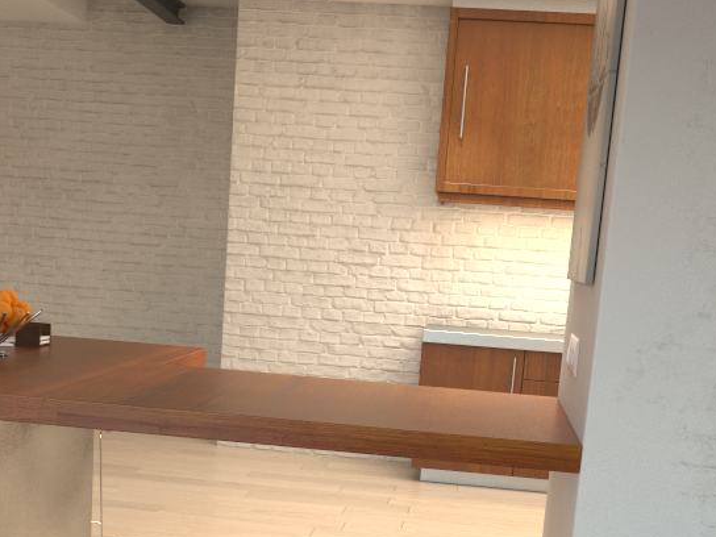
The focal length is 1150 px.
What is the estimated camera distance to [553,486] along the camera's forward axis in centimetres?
361

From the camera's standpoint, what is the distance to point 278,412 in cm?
304

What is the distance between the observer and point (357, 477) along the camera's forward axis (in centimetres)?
683

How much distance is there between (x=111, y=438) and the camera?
24.6ft

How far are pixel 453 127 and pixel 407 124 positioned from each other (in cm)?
52

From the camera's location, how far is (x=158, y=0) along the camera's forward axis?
8.56m

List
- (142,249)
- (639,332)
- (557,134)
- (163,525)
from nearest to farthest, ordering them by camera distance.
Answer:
1. (639,332)
2. (163,525)
3. (557,134)
4. (142,249)

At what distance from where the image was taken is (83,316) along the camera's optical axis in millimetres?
9212

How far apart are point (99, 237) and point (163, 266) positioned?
1.84ft

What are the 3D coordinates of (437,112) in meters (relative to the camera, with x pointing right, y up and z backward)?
(0.49, 0.93, -7.35)

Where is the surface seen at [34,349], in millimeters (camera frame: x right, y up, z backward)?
(-1173, -292, -4160)

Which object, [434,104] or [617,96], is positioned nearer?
[617,96]

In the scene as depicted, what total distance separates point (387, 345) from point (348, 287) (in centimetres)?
45

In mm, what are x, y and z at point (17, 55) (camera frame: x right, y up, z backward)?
(-2622, 1600, -9237)

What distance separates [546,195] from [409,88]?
1151 millimetres

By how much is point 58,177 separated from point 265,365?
2792 millimetres

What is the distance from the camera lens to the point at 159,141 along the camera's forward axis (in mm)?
9130

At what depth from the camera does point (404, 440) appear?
2906 mm

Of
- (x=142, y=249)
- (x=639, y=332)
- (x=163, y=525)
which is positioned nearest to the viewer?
(x=639, y=332)

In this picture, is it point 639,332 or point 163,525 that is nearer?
point 639,332

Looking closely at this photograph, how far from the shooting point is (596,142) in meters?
3.12

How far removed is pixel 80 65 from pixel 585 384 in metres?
7.02

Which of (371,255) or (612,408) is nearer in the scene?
(612,408)
